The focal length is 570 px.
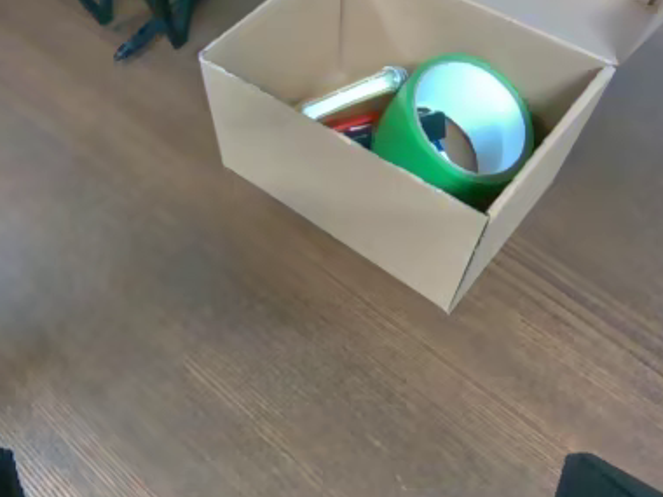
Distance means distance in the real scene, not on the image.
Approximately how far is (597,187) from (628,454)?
0.183m

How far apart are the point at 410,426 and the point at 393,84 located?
8.42 inches

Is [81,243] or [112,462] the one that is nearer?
[112,462]

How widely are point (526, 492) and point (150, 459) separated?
20.2 centimetres

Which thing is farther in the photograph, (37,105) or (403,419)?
(37,105)

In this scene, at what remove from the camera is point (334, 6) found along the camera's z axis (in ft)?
1.354

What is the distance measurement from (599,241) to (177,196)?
287 millimetres

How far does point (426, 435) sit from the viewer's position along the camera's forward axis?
1.028 ft

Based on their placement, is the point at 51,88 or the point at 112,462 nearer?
the point at 112,462

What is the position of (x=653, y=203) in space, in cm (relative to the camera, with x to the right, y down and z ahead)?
(21.9, -3.1, 40.2)

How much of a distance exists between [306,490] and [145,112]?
1.004ft

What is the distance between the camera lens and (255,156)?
0.371 m

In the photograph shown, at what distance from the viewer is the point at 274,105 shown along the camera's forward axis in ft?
1.028

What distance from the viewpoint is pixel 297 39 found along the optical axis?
1.328ft

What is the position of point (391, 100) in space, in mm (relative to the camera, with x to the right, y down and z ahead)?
(40, -100, 392)

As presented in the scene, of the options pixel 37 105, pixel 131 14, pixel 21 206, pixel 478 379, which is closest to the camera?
pixel 478 379

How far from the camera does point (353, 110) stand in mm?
391

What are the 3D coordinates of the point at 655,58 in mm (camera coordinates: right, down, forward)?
(260, -153, 481)

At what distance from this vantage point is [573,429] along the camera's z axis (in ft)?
1.042

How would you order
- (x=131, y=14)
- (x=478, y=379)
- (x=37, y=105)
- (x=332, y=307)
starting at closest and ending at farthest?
(x=478, y=379) < (x=332, y=307) < (x=37, y=105) < (x=131, y=14)

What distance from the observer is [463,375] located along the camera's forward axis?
0.332 meters

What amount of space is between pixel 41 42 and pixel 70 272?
245 mm

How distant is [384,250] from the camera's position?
348mm
